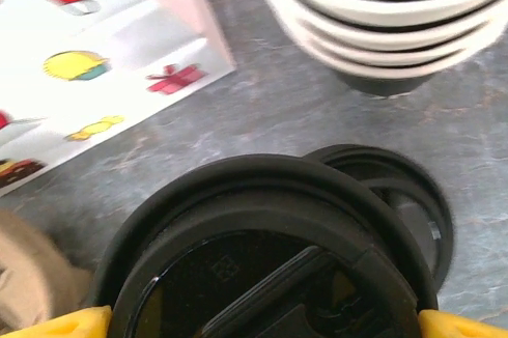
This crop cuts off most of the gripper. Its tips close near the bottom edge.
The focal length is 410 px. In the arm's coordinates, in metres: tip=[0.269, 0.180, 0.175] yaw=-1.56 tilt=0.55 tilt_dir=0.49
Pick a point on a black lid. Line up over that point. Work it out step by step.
Black lid: pixel (263, 321)
Where the gripper would land: (269, 330)
Gap right in the picture ≈ 0.001 m
Gap up in the picture ≈ 0.005 m
Picture right, in the arm's axes = (cos(yaw), sin(yaw)) = (cos(-1.56), sin(-1.56)) = (0.011, -1.000)
Picture up, in the arm's axes = (-sin(yaw), cos(yaw)) = (1.000, 0.011)
Move = gap right * picture right + gap up * picture up = 0.001 * (0.011, -1.000) + 0.005 * (1.000, 0.011) = (0.005, -0.001) m
Target = tip + move = (0.269, 0.180) + (0.005, -0.001) = (0.274, 0.179) m
Distance to move = sqrt(0.005^2 + (-0.001)^2) = 0.005 m
Lined up to begin with (within 0.02 m)? 0.005 < 0.02, so yes
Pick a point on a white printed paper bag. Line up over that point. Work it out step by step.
White printed paper bag: pixel (26, 48)
Where the gripper would land: (269, 330)
Gap right in the picture ≈ -0.106 m
Gap up in the picture ≈ 0.087 m
Picture right, in the arm's axes = (cos(yaw), sin(yaw)) = (cos(-1.56), sin(-1.56)) = (0.011, -1.000)
Picture up, in the arm's axes = (-sin(yaw), cos(yaw)) = (1.000, 0.011)
Move = gap right * picture right + gap up * picture up = -0.106 * (0.011, -1.000) + 0.087 * (1.000, 0.011) = (0.086, 0.107) m
Target = tip + move = (0.269, 0.180) + (0.086, 0.107) = (0.355, 0.287) m
Distance to move = sqrt(0.086^2 + 0.107^2) = 0.137 m
Lined up to begin with (within 0.02 m)? 0.137 >= 0.02, so no
